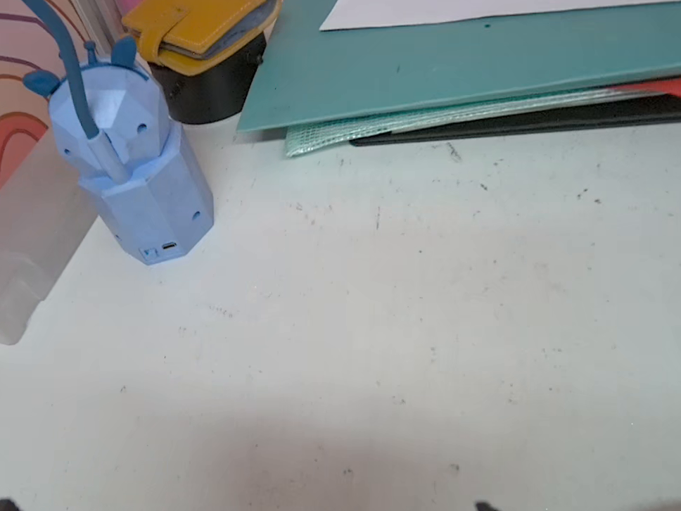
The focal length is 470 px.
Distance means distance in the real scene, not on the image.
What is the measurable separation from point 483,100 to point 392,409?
14.7cm

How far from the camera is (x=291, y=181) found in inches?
11.10

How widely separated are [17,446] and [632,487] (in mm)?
246

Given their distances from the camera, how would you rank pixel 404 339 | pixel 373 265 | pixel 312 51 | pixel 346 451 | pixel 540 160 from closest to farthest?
1. pixel 346 451
2. pixel 404 339
3. pixel 373 265
4. pixel 540 160
5. pixel 312 51

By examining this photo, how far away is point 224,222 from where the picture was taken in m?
0.270

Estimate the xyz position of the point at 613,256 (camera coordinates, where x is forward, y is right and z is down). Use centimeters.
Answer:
(22.5, 10.8, 0.1)

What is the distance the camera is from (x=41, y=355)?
228 mm

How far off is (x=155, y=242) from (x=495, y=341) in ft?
0.557

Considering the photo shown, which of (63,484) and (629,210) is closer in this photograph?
(63,484)

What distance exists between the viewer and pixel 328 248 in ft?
0.812

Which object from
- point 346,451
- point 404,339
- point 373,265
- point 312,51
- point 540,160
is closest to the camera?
point 346,451

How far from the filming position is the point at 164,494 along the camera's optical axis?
17.9 centimetres

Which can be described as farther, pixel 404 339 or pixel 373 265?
pixel 373 265

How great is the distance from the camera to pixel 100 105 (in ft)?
0.640

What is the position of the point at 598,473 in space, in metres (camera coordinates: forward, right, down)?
(0.175, 0.081, 0.067)

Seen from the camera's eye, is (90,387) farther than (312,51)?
No

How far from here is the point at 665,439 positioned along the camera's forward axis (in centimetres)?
17.9

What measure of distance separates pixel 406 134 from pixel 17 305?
240mm

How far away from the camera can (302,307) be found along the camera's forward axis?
0.227 m

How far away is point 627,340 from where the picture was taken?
0.202m

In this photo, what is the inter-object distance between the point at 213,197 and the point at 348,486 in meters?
0.176

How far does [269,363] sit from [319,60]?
7.09 inches

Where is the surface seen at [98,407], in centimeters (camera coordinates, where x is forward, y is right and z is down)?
(20.6, -11.6, 6.9)
